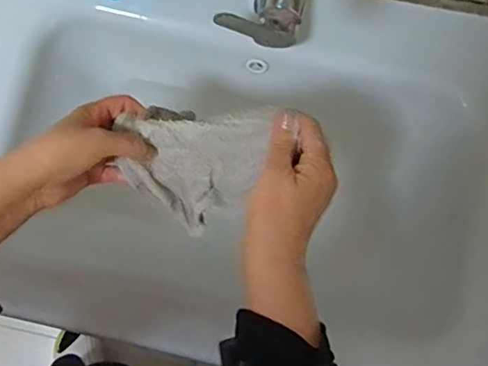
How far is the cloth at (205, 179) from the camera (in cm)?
45.8
